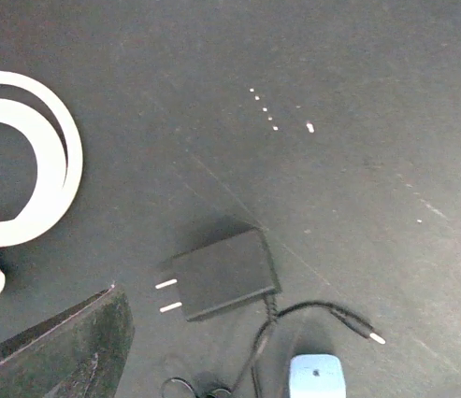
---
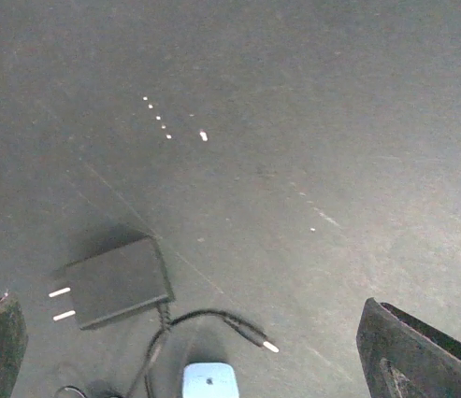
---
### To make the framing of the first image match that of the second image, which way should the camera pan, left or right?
Right

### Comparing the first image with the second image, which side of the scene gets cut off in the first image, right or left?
Right

